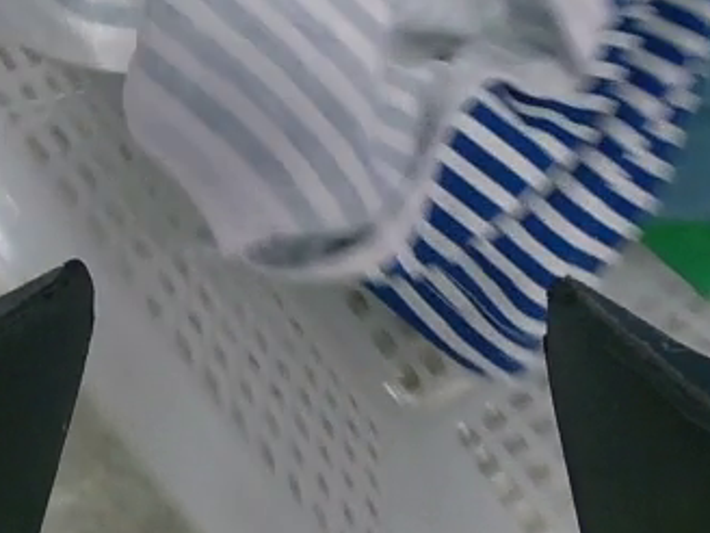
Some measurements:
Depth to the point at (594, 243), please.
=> 232 mm
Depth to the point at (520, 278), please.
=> 231 mm
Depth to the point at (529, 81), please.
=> 211 mm
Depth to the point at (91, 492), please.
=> 283 mm
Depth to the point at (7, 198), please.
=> 170 mm
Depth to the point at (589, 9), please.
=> 196 mm
